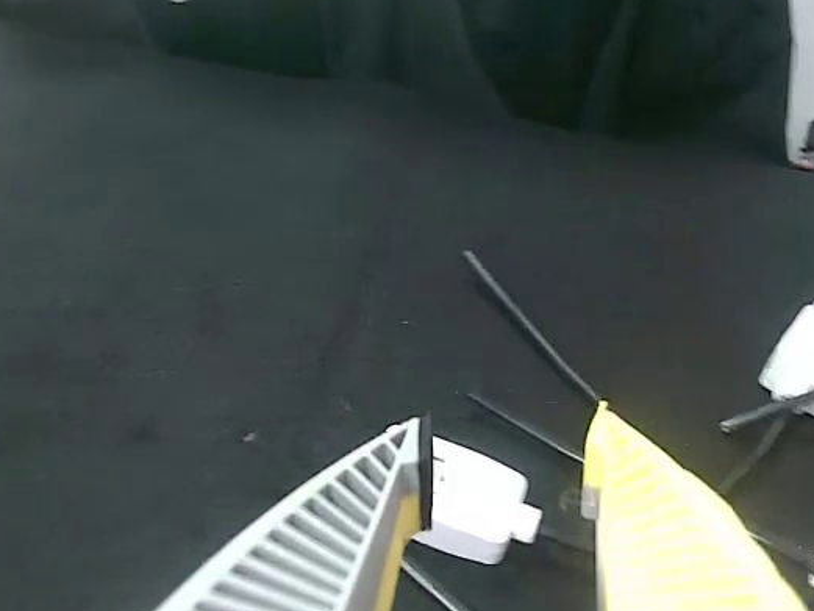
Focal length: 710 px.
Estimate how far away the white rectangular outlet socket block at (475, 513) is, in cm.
22.5
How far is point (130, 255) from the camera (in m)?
0.311
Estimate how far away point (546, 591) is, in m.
0.229
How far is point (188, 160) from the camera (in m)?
0.363
